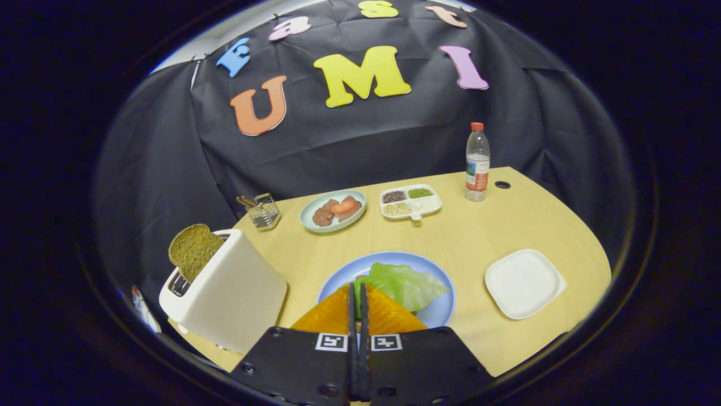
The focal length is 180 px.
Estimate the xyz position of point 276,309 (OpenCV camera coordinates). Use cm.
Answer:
(-14.9, 19.6, 22.6)

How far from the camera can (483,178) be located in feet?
1.28

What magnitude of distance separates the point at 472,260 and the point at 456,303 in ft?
0.34

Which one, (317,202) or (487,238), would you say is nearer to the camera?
(487,238)

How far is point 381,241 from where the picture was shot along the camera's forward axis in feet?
1.29

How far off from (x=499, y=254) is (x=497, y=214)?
149 mm

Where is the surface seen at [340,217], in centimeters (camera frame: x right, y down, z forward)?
(-6.9, 3.2, 49.1)

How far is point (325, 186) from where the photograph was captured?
31.99 inches

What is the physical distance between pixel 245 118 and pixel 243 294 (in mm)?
872

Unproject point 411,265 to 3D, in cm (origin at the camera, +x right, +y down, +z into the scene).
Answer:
(7.9, 11.5, 29.3)

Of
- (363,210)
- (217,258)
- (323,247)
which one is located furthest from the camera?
(363,210)

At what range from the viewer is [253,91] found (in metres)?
0.55

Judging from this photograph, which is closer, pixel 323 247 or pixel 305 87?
pixel 323 247

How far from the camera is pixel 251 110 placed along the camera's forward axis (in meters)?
0.60

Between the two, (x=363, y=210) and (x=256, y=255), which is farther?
(x=363, y=210)

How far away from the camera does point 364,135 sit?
2.281ft

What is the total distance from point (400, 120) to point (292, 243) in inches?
25.66

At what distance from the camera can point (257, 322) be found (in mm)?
171

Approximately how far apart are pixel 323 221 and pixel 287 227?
0.434 feet

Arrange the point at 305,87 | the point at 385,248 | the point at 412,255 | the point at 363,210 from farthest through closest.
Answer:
the point at 305,87 → the point at 363,210 → the point at 385,248 → the point at 412,255

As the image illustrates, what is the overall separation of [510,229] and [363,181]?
0.62 meters

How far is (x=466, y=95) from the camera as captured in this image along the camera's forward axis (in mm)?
543

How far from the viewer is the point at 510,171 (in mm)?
540
